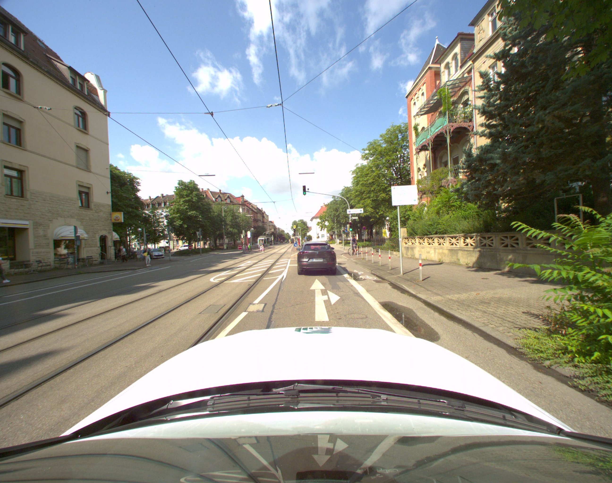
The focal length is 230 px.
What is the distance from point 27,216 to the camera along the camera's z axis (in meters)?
16.0

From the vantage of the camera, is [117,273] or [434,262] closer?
[434,262]

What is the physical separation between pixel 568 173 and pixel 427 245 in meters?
8.19

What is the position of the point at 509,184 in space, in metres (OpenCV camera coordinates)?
(5.14, -1.43, 5.92)

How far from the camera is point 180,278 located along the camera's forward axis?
10628mm

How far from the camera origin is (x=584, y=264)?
2818 millimetres

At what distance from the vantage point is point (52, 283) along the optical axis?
12.2 metres

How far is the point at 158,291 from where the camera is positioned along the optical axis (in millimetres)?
7757

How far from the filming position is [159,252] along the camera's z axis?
31945 millimetres

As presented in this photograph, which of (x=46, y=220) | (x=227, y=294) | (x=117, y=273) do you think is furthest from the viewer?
(x=46, y=220)

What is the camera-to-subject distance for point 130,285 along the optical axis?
31.7ft

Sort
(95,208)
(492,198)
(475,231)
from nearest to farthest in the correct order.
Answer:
(492,198) → (475,231) → (95,208)

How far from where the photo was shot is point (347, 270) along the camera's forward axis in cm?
1179

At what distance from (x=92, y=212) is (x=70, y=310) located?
21400mm

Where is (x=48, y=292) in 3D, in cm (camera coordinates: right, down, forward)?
(-1106, 217, 966)

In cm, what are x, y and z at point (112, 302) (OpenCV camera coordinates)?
(-562, 175, 649)

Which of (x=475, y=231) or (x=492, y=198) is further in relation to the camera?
(x=475, y=231)

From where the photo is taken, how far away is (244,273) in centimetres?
1110

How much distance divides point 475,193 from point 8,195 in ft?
87.5

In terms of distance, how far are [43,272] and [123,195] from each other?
15737mm

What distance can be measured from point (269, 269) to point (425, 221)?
9.43 meters

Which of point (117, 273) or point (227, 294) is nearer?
point (227, 294)

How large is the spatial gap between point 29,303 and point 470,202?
15.6 m
